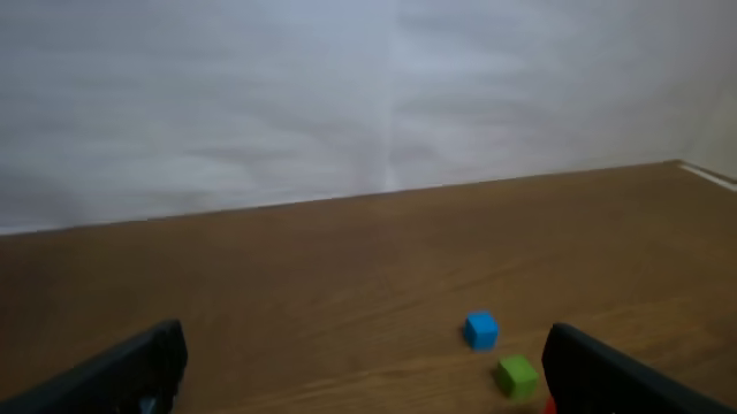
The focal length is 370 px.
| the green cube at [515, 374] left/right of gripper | Right. |
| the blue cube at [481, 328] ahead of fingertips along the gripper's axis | 232 mm. |
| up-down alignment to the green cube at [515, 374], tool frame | Down: 221 mm. |
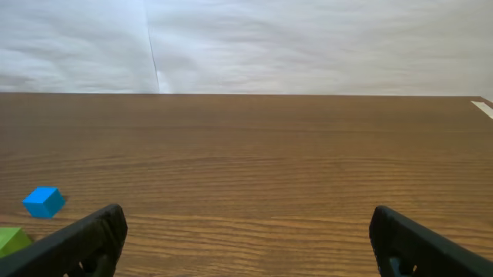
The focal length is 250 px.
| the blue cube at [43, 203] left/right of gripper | Left. |
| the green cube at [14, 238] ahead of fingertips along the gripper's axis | 102 mm. |
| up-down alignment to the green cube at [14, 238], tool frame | Down: 137 mm. |
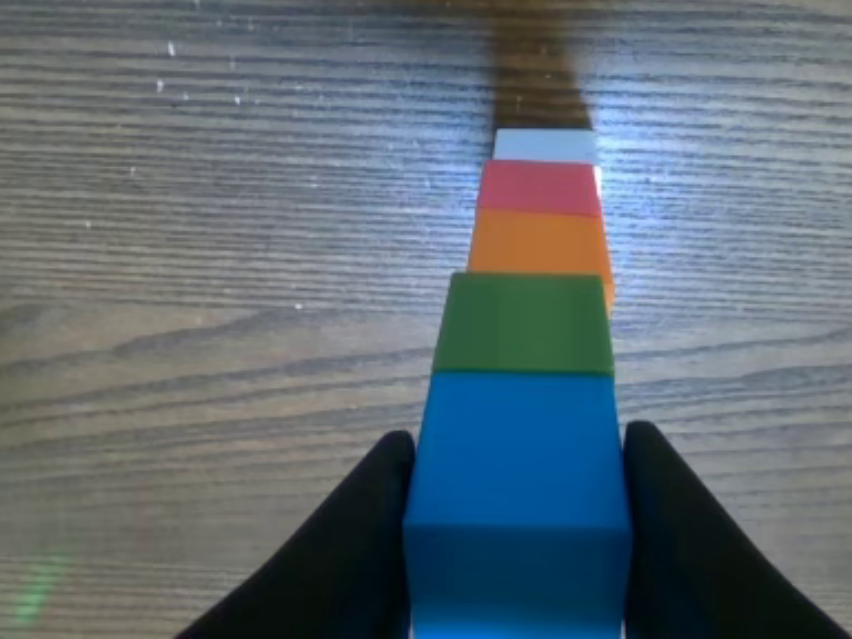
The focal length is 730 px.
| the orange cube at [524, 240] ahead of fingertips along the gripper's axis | 47 mm. |
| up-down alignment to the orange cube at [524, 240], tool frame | Up: 11 mm. |
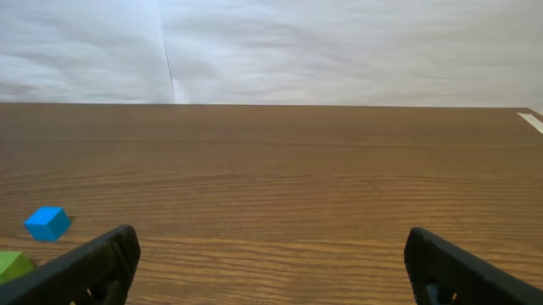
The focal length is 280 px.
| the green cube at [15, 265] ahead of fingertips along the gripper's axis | 101 mm. |
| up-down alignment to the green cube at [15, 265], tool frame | Down: 140 mm. |
